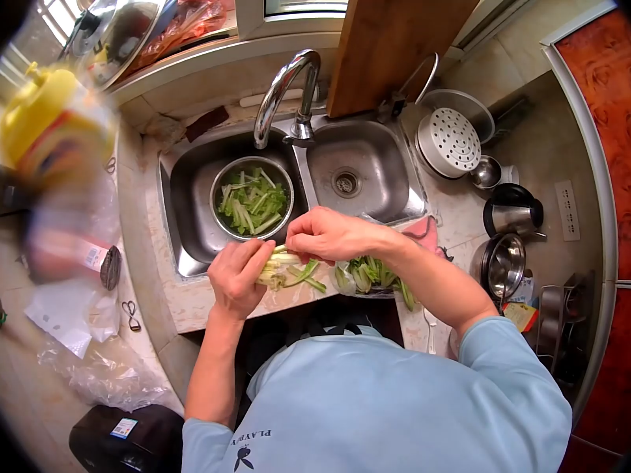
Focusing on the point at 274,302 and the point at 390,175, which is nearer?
the point at 274,302

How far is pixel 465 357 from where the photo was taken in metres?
0.258

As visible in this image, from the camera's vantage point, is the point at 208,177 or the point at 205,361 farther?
the point at 208,177

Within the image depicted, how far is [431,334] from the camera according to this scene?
2.076 feet

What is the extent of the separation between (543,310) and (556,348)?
5.64 inches

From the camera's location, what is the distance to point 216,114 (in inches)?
22.69

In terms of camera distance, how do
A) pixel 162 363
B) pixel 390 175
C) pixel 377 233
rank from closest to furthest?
pixel 377 233 → pixel 162 363 → pixel 390 175

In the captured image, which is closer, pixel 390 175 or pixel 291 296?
pixel 291 296

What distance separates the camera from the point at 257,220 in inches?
27.94

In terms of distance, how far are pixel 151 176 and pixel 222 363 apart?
55.4 centimetres

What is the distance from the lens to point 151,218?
56.7 centimetres

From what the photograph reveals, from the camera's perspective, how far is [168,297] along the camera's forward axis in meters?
0.564

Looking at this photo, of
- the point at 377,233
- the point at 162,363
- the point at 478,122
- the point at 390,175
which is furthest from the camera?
the point at 390,175

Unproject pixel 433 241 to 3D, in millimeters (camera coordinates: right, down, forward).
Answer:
(330, 13, 623)

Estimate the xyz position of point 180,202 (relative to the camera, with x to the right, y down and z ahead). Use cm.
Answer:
(-45.2, -11.3, 71.6)

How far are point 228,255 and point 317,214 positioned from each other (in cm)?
12.8

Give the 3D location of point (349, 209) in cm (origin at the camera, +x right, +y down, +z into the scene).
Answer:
(11.4, -9.2, 81.5)

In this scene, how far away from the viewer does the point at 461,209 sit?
2.141ft

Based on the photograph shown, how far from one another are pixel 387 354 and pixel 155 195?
2.216 feet

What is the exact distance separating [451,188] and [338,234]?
54.4 cm

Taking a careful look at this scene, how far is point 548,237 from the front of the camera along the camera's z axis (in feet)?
1.615

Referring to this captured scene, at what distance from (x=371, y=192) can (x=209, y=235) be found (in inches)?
22.34

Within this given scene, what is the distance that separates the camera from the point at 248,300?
0.312 m
